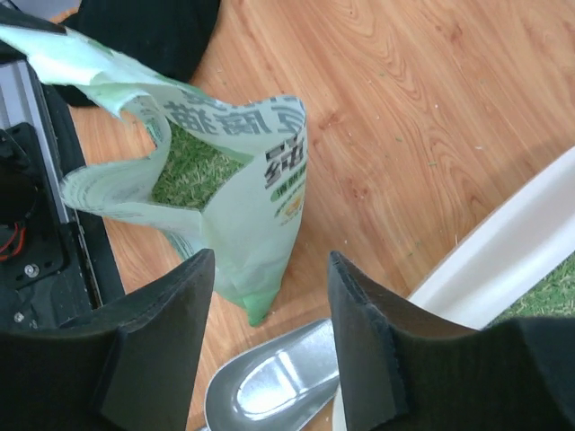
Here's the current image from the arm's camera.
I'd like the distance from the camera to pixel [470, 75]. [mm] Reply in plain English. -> The estimated depth of pixel [470, 75] from the camera is 391 millimetres.
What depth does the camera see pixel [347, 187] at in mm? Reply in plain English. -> The range from the camera to pixel [347, 187] is 376 millimetres.
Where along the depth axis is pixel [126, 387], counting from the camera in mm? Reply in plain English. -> The distance between the lens and pixel [126, 387] is 66 millimetres.
